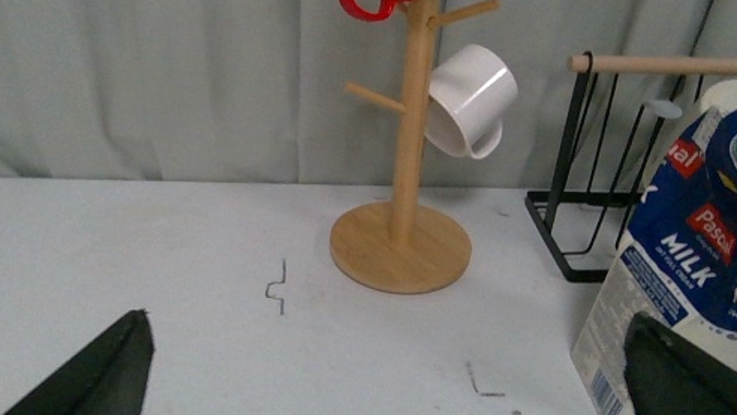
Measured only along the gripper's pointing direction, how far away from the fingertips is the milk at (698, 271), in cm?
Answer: 18.9
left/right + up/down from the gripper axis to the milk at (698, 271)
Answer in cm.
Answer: right 20.4 / down 13.7
